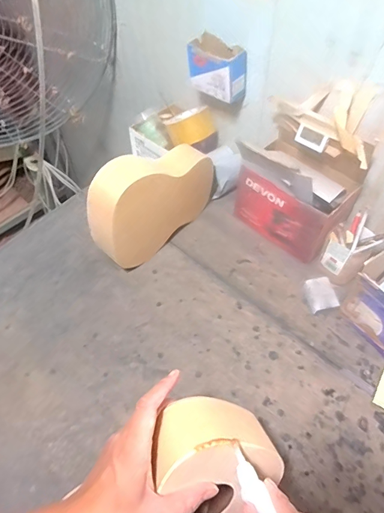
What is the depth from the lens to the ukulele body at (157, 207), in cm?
71.0
